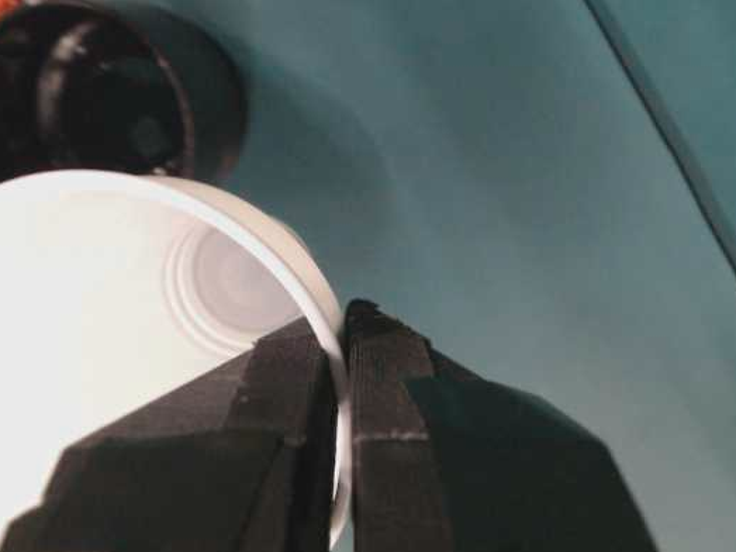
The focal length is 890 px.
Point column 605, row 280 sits 312 mm from the camera.
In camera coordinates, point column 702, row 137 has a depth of 296 mm.
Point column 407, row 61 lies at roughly 303 mm from the camera.
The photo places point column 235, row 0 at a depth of 307 mm.
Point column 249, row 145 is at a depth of 319 mm.
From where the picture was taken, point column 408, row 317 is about 327 mm away.
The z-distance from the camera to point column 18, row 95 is 282 mm.
